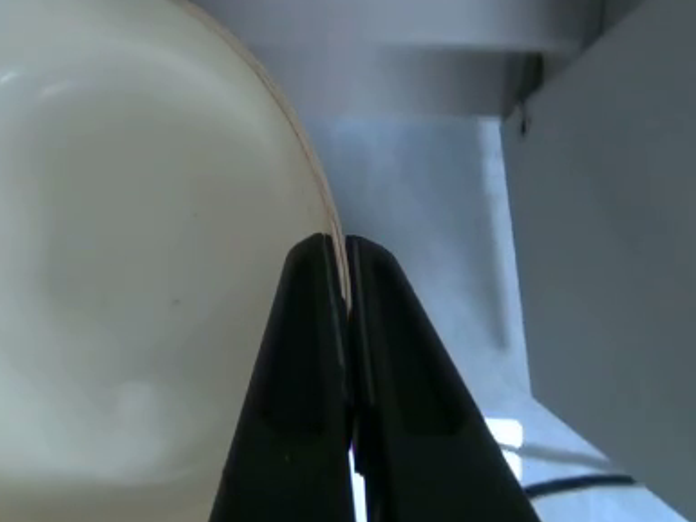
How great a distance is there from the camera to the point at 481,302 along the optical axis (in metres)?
0.94

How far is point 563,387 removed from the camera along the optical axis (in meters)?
0.69

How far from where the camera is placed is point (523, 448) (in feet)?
3.14

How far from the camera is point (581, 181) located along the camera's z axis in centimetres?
57.9

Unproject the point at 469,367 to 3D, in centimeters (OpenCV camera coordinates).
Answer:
(19.0, 16.9, 94.9)

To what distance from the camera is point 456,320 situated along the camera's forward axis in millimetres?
943

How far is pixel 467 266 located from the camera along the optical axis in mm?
935

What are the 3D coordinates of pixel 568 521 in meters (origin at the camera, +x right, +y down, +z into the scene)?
(0.331, 0.394, 0.909)

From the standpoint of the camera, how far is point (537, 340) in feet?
2.44

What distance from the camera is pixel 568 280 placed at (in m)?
0.63

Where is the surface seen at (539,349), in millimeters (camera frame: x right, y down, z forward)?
(233, 109, 740)

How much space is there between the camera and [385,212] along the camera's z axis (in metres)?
0.93
